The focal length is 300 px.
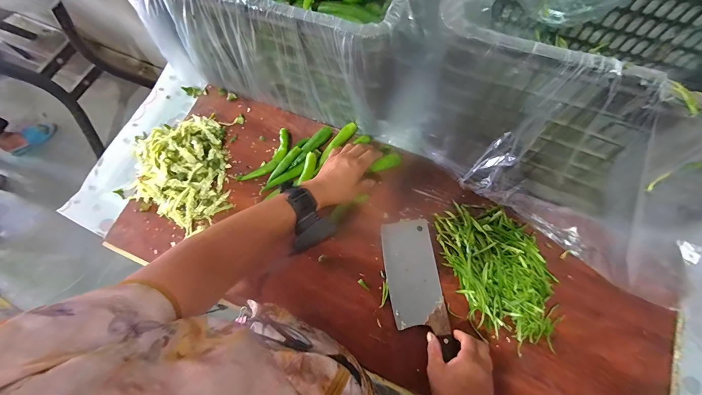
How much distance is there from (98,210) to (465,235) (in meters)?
0.715

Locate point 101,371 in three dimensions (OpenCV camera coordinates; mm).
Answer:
(-153, 107, 181)

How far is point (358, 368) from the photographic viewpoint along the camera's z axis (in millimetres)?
409

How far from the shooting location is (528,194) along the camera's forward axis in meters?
0.557

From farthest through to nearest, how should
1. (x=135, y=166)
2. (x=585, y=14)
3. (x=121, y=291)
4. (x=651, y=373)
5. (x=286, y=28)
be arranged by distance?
(x=135, y=166)
(x=585, y=14)
(x=651, y=373)
(x=286, y=28)
(x=121, y=291)

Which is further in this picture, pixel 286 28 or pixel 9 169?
pixel 9 169

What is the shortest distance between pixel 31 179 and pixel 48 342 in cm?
187.9

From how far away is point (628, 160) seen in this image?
39.8 cm

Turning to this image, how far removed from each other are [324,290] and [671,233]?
1.833ft

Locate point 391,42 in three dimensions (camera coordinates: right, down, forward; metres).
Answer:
(0.053, -0.201, 0.382)

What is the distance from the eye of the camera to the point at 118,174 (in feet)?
2.031

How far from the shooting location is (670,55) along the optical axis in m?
0.552

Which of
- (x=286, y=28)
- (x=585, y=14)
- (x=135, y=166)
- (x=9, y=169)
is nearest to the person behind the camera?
(x=286, y=28)

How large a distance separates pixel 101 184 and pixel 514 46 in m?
0.762

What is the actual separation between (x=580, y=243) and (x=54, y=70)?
5.777 feet

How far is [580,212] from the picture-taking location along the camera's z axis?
0.516 m

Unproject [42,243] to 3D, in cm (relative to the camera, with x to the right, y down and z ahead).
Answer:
(-144.6, 21.5, 138.8)

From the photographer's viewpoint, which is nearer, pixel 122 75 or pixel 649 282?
pixel 649 282

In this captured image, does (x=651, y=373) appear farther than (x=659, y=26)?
No

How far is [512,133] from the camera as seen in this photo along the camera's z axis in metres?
0.446

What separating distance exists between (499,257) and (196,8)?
615 millimetres

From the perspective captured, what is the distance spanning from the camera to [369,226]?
21.58 inches

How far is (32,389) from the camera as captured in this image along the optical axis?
156 millimetres
